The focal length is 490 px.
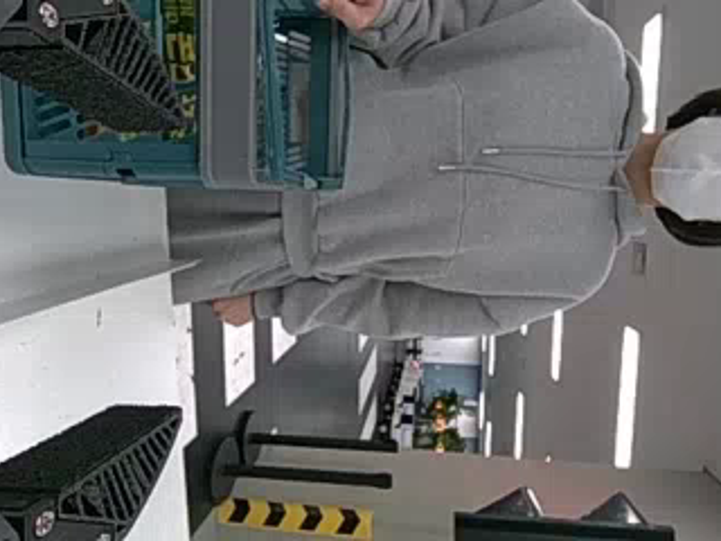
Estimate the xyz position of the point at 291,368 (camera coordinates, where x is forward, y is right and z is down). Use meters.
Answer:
(3.767, -0.528, 0.754)

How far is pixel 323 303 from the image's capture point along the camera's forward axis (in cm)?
79.4

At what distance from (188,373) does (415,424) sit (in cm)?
864.8

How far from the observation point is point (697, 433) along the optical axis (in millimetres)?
2913

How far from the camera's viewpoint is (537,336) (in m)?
7.462

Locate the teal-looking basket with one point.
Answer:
(230, 102)

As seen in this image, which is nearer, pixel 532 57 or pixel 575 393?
pixel 532 57

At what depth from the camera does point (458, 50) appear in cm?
65.9

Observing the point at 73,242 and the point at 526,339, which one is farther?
the point at 526,339

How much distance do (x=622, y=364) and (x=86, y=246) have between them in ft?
14.634

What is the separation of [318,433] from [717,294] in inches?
134.33

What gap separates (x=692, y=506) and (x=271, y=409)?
97.32 inches

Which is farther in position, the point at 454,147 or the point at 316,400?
the point at 316,400

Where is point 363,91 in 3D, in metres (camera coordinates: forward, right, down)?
(0.672, 0.005, -0.248)

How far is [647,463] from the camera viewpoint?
3.554m

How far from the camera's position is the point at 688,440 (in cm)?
302.6

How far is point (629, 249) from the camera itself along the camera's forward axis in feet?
13.219

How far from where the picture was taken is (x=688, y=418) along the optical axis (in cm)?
303.2
